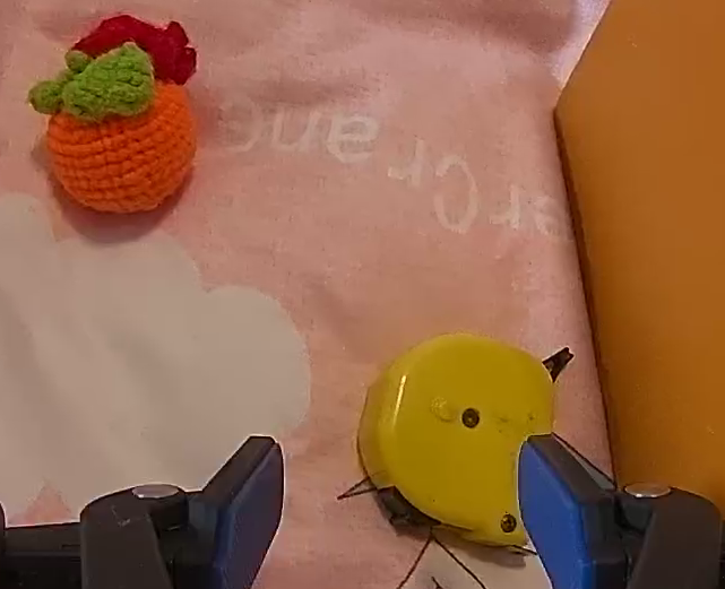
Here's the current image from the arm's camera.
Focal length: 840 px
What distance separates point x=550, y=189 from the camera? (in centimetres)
27.0
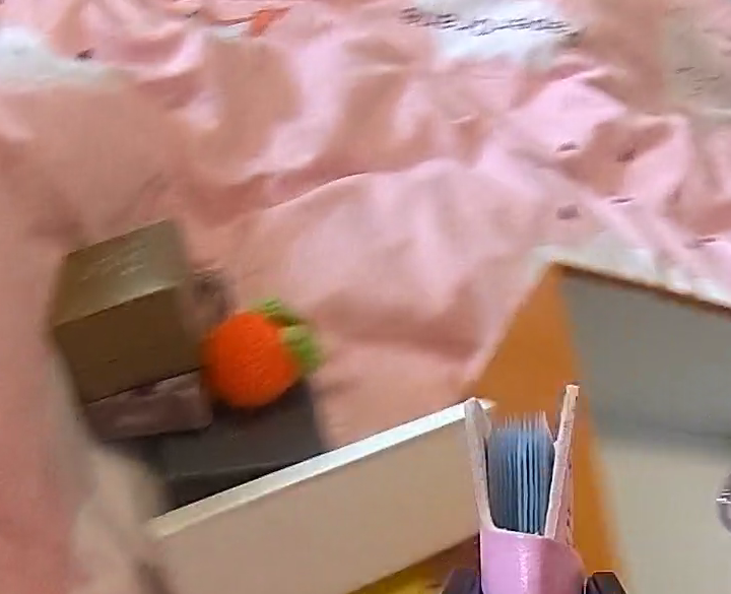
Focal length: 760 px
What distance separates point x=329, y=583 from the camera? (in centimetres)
29.7
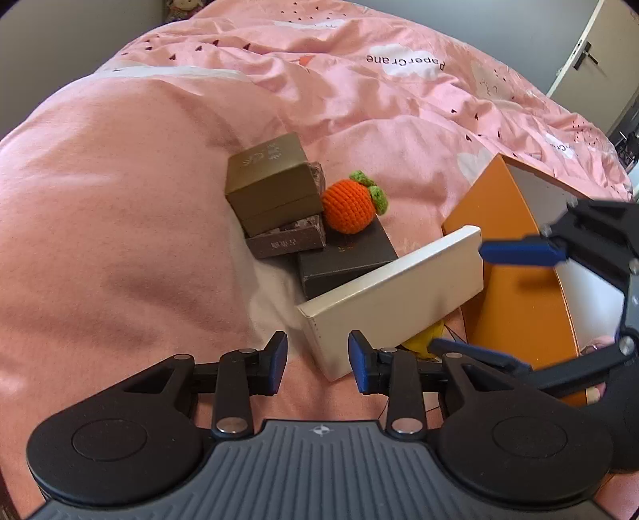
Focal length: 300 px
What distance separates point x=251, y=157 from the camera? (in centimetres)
20.8
